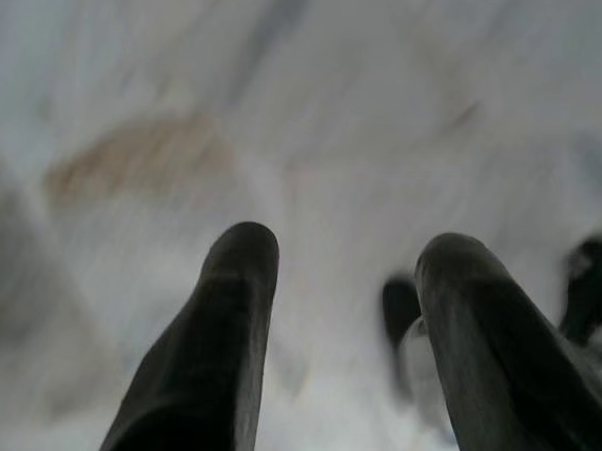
How far back from the lens is the spot at (53,142)? Tell me briefly.
The depth of the spot at (53,142) is 0.650 m.
Checking: how far is the spot at (285,409) from my camera right now? Use a full sentence.
Along the camera's viewing axis, the spot at (285,409) is 0.633 m out.
Depth of the spot at (232,204) from the viewer? Use a full sentence.
In camera coordinates, the spot at (232,204) has a depth of 0.625 m.
How far from the spot at (232,204) is the spot at (53,142)? Use a full sentence.
The distance of the spot at (53,142) from the spot at (232,204) is about 0.285 m.
Give me the range from the camera to the spot at (159,262). Use a full sentence.
The distance from the camera to the spot at (159,262) is 0.636 m.
What's the depth of the spot at (92,187) in this frame? Use a full sentence.
Judging by eye, the spot at (92,187) is 0.641 m from the camera.
How far off is the spot at (361,237) from whoever took this picture? Use a full sentence.
The range from the camera to the spot at (361,237) is 0.614 m.
How far away from the viewer does the spot at (338,438) sit? Use a full sentence.
The distance from the camera to the spot at (338,438) is 0.630 m.
